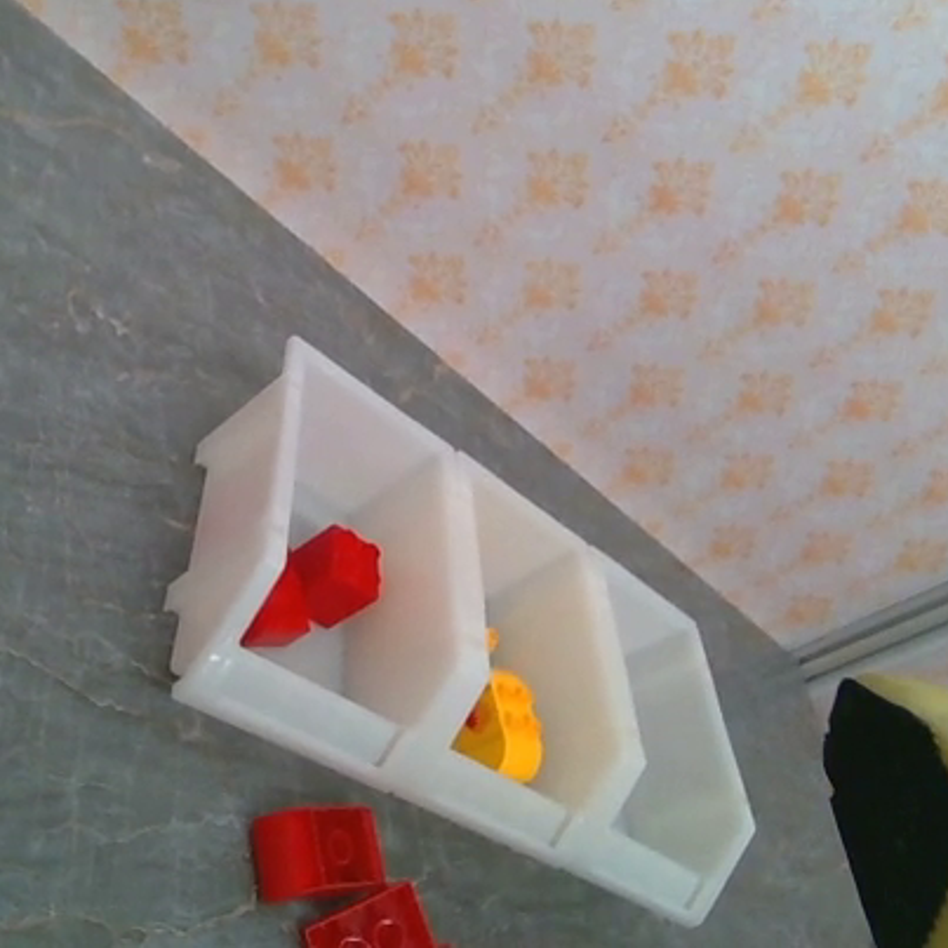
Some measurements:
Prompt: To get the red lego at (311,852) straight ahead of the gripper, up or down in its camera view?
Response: down

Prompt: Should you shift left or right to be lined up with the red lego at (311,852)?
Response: left

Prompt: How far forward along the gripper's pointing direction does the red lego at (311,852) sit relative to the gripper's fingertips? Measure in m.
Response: roughly 0.183 m

